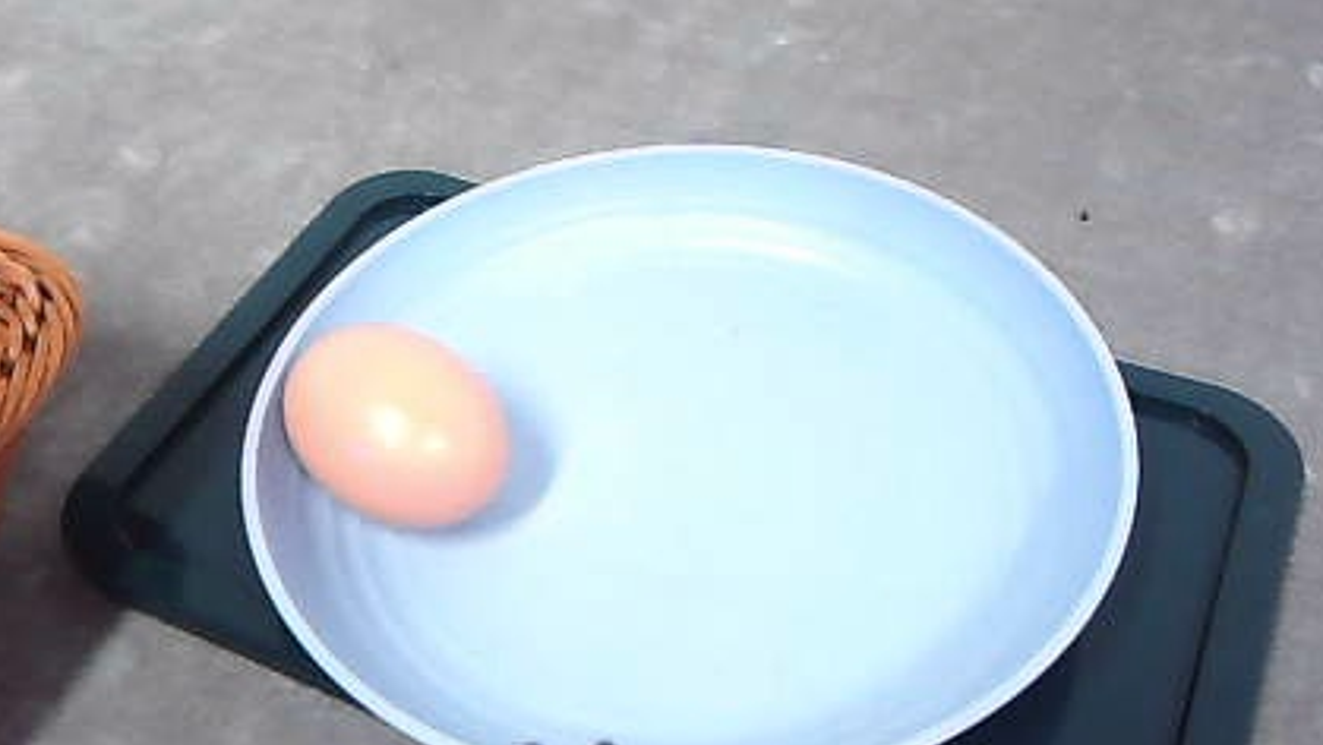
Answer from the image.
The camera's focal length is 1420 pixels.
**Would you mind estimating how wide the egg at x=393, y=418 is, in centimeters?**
roughly 5.4 cm

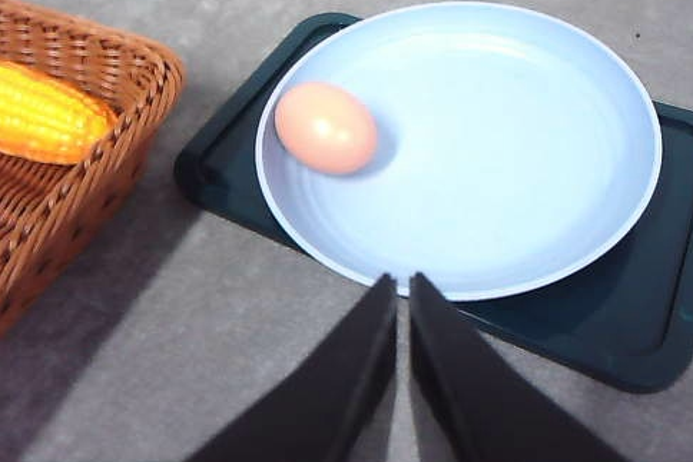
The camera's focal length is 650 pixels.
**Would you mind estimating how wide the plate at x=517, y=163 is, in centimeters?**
roughly 19.3 cm

